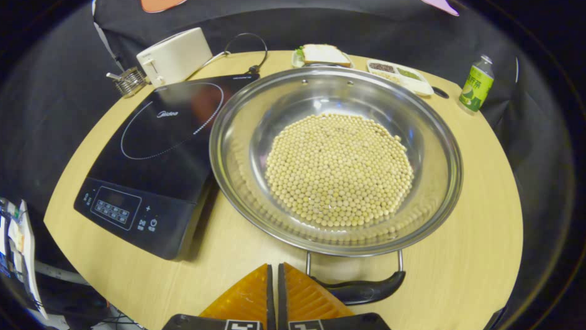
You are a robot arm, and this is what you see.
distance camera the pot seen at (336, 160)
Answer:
Looks like 24.4 centimetres.
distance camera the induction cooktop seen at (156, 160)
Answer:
Looks like 20.9 centimetres.
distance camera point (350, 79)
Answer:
Looks like 27.1 centimetres.
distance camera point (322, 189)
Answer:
Looks like 22.1 centimetres.
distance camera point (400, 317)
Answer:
Looks like 12.9 centimetres.
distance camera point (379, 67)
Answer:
Looks like 43.4 centimetres.
